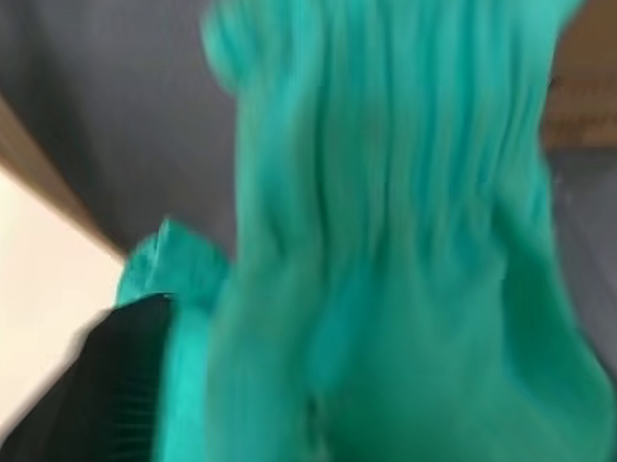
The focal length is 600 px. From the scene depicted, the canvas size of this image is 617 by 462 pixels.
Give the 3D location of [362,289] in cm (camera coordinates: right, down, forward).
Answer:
(0.7, 0.8, 8.0)

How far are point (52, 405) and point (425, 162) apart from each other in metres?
0.06

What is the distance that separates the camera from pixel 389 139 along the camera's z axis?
84 millimetres

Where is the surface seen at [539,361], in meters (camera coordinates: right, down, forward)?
(0.027, 0.015, 0.072)

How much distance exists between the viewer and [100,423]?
6.8 centimetres

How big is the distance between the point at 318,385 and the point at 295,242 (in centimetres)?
1.9

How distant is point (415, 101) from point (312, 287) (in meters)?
0.03

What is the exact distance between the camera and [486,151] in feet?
0.28

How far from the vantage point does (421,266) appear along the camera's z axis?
80mm

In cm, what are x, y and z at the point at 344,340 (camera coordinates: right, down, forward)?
(0.5, 1.4, 7.9)

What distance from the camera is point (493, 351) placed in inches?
2.88

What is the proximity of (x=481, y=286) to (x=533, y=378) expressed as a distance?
1.3 centimetres

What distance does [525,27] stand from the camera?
0.287 feet

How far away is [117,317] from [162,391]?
0.042 ft

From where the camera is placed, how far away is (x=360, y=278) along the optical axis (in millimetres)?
81

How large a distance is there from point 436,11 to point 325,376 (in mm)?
52

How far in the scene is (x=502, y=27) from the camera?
0.09 m

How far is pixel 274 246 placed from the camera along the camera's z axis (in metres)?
0.08
